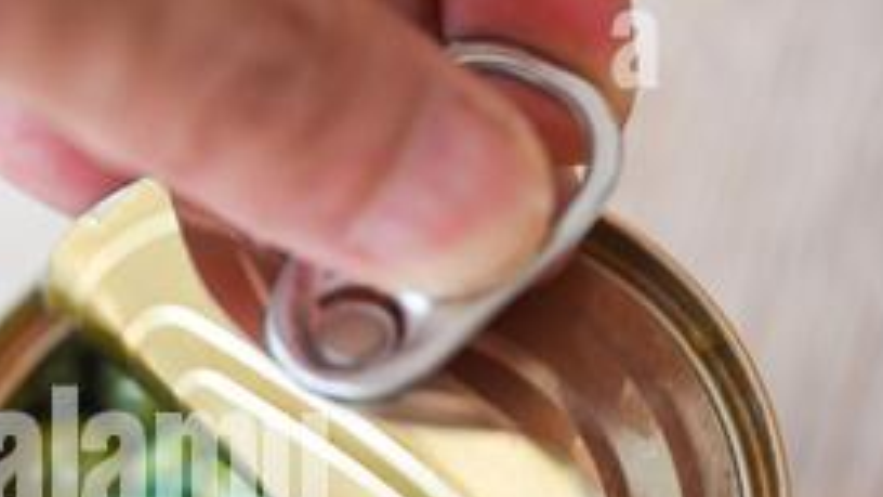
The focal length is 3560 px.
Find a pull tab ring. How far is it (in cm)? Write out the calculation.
Location: (410, 319)
Edges: (306, 388), (605, 102)
Size in the image = sqrt((605 - 306)^2 + (388 - 102)^2) = 414 px
Actual size: about 2.8 cm
Distance = focal length * actual size / size in the image = 3560 * 2.8 / 414 = 24.1 cm
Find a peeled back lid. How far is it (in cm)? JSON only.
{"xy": [478, 462], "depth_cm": 24.6}
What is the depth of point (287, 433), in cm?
25.3
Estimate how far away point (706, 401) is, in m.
0.25
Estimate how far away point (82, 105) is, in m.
0.21
